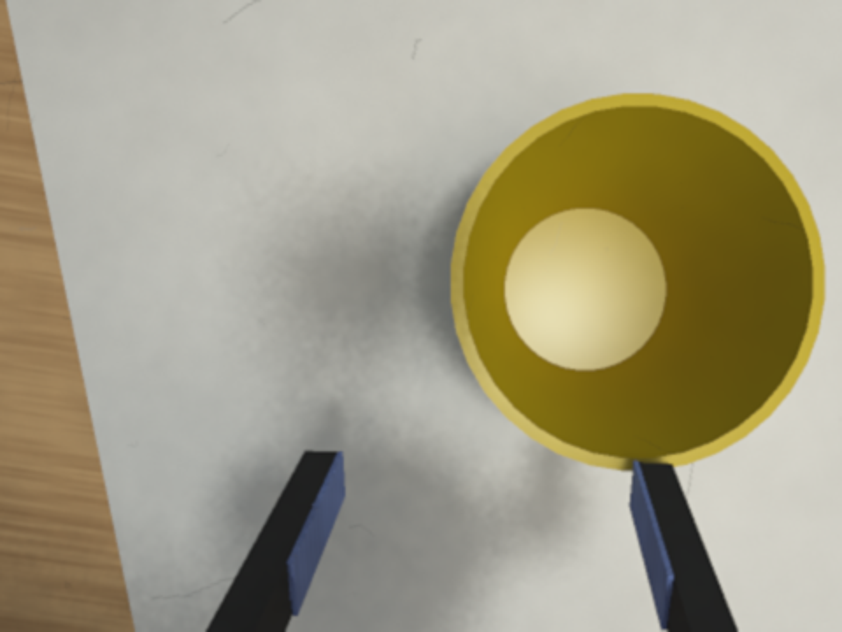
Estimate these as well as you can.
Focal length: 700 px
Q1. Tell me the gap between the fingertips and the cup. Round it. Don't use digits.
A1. eleven centimetres

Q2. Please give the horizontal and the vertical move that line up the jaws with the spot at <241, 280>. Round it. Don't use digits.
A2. left: nine centimetres, up: two centimetres

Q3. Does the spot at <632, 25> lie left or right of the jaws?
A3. right

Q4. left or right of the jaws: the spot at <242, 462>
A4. left

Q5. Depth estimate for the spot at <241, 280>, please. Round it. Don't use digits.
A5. twenty-five centimetres

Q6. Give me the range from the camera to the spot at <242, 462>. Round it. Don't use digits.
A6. twenty-five centimetres

